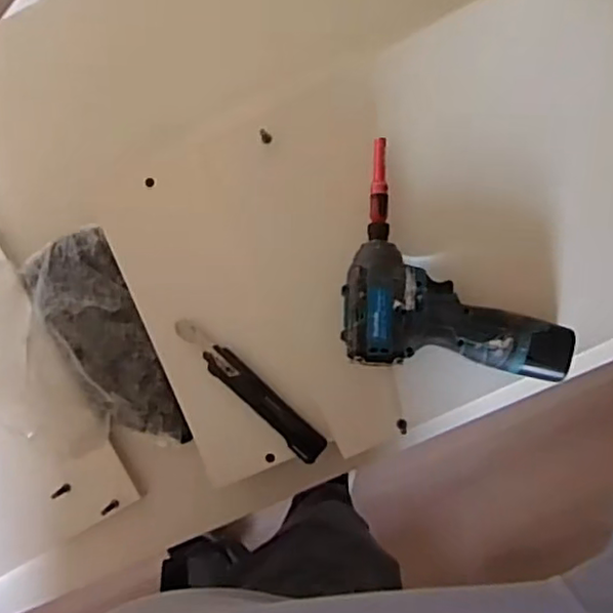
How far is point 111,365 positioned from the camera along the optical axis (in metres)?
0.671

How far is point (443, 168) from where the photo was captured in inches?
24.42

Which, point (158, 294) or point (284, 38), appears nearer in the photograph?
point (158, 294)

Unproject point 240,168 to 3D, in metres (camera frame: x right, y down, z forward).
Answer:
(-0.065, -0.135, 0.636)

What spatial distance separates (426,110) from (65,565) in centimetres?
63.7

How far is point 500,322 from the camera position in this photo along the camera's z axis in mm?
560

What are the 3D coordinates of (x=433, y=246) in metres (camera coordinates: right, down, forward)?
(0.123, -0.058, 0.635)

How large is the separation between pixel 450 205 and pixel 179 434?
359 millimetres

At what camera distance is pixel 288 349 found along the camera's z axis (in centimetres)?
63.9

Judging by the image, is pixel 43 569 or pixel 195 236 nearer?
pixel 195 236

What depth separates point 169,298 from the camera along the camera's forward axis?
0.658 metres

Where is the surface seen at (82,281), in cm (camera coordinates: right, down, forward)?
(-23.4, -2.6, 68.1)

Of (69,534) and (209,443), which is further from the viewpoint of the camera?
(69,534)

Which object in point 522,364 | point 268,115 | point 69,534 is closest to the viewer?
point 522,364

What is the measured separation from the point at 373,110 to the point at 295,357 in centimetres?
24.6

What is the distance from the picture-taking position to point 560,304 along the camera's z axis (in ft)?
1.976

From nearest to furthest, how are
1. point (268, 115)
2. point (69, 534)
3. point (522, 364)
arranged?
point (522, 364) < point (268, 115) < point (69, 534)

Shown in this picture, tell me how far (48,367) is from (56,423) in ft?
0.179

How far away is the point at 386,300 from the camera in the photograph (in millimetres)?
563

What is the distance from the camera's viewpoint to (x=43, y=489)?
71.4cm

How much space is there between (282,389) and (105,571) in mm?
330

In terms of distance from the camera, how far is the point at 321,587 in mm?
679

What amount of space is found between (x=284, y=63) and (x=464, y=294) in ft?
1.176
